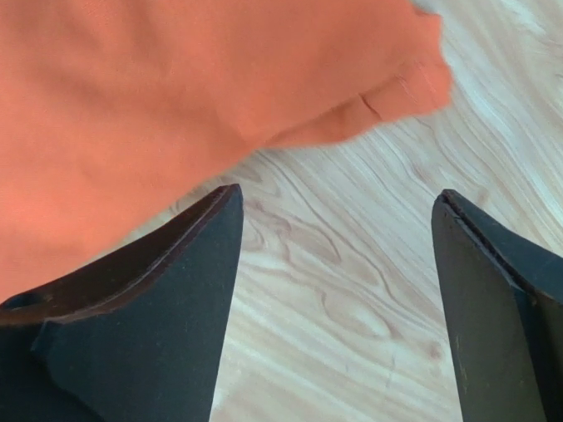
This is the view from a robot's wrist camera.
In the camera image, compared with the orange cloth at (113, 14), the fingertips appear lower.
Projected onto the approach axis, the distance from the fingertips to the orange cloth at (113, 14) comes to 0.068m.
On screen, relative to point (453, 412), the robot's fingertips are higher.
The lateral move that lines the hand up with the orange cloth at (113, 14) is 0.076m to the left.
